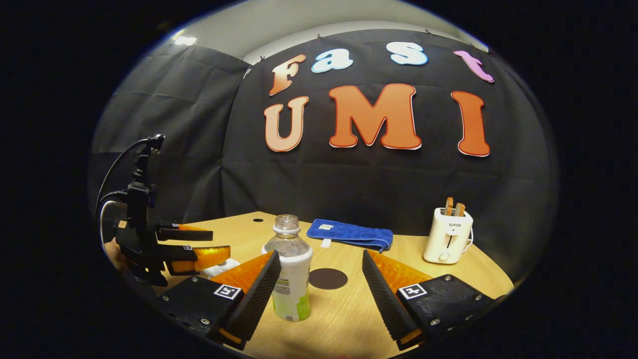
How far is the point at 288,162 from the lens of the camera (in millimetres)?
724

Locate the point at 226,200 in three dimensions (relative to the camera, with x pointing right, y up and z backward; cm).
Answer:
(-65.0, -13.0, -97.2)

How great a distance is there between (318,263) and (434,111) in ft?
2.249

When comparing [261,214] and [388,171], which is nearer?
[388,171]

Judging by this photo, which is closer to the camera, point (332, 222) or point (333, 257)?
point (333, 257)

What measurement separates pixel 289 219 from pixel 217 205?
102.2 centimetres

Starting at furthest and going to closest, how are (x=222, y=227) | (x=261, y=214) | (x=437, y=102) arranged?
(x=261, y=214)
(x=222, y=227)
(x=437, y=102)

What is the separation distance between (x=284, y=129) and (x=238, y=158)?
1.284 feet

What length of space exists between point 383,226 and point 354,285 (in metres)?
0.336

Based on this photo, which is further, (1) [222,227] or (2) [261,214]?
(2) [261,214]

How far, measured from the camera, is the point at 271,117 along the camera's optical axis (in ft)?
2.528

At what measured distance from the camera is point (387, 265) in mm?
109

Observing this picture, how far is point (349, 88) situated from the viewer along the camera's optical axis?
0.567 metres

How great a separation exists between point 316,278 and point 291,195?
47.4cm

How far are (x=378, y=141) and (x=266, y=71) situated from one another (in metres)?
0.983

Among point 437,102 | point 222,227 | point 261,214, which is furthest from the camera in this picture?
point 261,214

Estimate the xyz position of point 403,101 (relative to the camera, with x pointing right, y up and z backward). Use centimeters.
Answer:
(31.5, 35.1, -46.8)

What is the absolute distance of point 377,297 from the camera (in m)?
0.082

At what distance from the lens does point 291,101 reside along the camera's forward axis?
27.81 inches

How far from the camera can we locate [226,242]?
0.440m

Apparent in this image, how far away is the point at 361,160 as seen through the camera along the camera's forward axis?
0.574 metres

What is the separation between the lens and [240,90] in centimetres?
95.2

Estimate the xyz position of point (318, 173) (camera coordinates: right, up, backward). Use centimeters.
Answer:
(-0.6, 4.9, -65.7)
